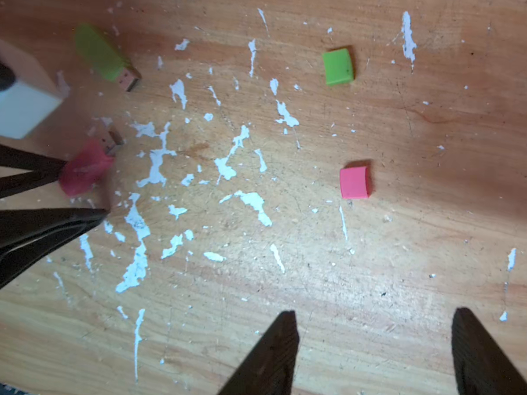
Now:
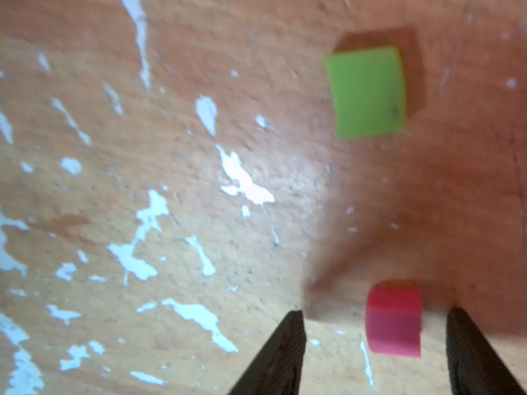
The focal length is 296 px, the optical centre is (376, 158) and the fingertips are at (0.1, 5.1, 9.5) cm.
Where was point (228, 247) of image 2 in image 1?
[274, 153]
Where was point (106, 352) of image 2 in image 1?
[194, 237]
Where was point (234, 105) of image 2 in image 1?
[286, 81]
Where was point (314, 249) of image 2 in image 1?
[316, 149]
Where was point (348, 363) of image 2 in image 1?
[333, 224]
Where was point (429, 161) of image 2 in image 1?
[365, 97]
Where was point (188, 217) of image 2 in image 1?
[258, 137]
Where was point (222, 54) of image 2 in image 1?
[283, 61]
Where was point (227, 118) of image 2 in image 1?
[282, 87]
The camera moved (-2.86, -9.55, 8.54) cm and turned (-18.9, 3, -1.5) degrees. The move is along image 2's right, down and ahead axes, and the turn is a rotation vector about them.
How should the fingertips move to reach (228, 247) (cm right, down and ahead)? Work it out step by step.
In image 1: (274, 153)
Lens distortion: small
With the camera's turn undone = (274, 153) rotated by (18.9, -3, 1.5) degrees = (250, 47)
Shift in y = 47 - 247 = -200 px
Pixels from centre = 47 - 158 = -111 px
Depth = (focal length · move down - pixels from centre · move ahead) / shift = (296 · (-9.55) - (-111) · 8.54) / (-200) = (-2826.8 - (-947.94)) / (-200) = -1878.86 / (-200) = 9.4 cm
Right of the camera ≈ -4.7 cm
Down from the camera ≈ 2.6 cm
From the fingertips = (right, down, depth) - fingertips = (-4.7, 2.6, 9.4) - (0.1, 5.1, 9.5) = (-4.8, -2.5, -0.1) cm
Between the fingers? no
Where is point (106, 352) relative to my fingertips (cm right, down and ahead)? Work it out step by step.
In image 1: (194, 237)
Lens distortion: small
With the camera's turn undone = (194, 237) rotated by (18.9, -3, 1.5) degrees = (177, 133)
Shift in y = 133 - 352 = -219 px
Pixels from centre = 133 - 158 = -25 px
Depth = (focal length · move down - pixels from centre · move ahead) / shift = (296 · (-9.55) - (-25) · 8.54) / (-219) = (-2826.8 - (-213.5)) / (-219) = -2613.3 / (-219) = 11.9 cm
Right of the camera ≈ -10.9 cm
Down from the camera ≈ 7.3 cm
From the fingertips = (right, down, depth) - fingertips = (-10.9, 7.3, 11.9) - (0.1, 5.1, 9.5) = (-11.0, 2.2, 2.4) cm
Between the fingers? no
